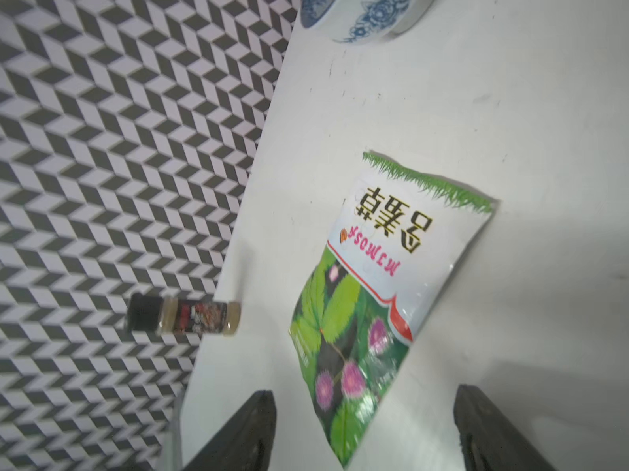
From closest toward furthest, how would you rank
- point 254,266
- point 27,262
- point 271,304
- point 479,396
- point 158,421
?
point 479,396 → point 271,304 → point 254,266 → point 27,262 → point 158,421

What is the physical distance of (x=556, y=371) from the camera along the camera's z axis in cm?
7.2

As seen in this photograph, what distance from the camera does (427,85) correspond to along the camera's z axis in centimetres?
14.2

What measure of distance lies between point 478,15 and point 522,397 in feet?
0.514

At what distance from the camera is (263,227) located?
334 mm

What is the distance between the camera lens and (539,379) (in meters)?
0.075

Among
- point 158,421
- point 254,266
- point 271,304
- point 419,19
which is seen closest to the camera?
point 419,19

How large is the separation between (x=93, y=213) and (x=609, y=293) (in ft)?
1.881

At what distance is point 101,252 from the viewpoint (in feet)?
1.534

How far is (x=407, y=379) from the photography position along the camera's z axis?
110mm

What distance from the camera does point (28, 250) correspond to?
43.0cm

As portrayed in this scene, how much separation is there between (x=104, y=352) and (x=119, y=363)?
1.34 inches

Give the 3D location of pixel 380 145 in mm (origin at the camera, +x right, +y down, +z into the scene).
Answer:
(42, -53, 165)

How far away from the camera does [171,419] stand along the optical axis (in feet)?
1.974

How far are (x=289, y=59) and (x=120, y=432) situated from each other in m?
0.734

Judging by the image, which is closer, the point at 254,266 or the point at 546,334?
the point at 546,334

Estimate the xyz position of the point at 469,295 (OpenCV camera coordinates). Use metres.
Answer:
(0.061, 0.022, 0.098)

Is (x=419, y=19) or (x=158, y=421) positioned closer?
(x=419, y=19)

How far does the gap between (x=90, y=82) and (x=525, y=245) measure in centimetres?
54.2

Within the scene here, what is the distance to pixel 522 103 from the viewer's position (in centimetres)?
9.8

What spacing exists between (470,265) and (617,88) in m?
0.068

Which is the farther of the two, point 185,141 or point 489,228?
point 185,141

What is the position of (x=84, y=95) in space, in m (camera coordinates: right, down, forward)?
(-0.319, -0.182, 0.410)
